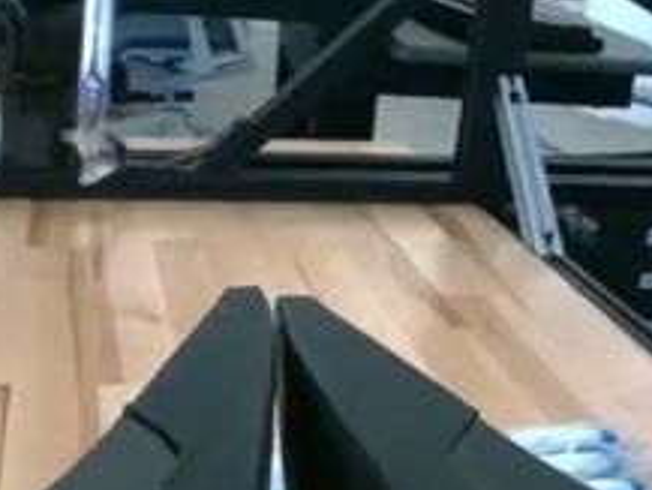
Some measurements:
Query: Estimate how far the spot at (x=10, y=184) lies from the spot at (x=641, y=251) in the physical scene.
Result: 55.2 centimetres.
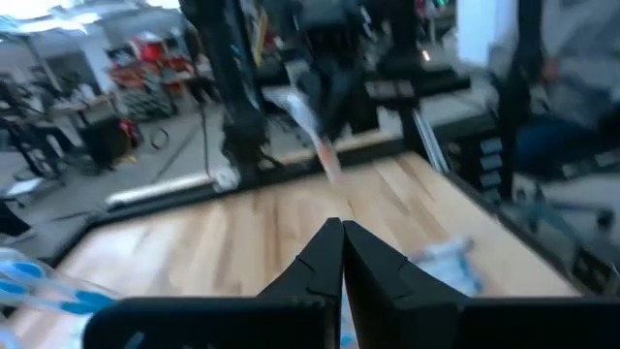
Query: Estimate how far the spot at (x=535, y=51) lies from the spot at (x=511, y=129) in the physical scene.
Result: 16.8 centimetres.
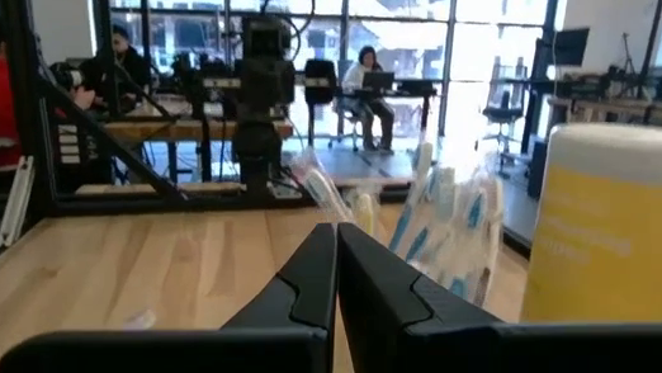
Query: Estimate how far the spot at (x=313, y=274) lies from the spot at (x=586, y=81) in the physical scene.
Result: 429.1 centimetres.
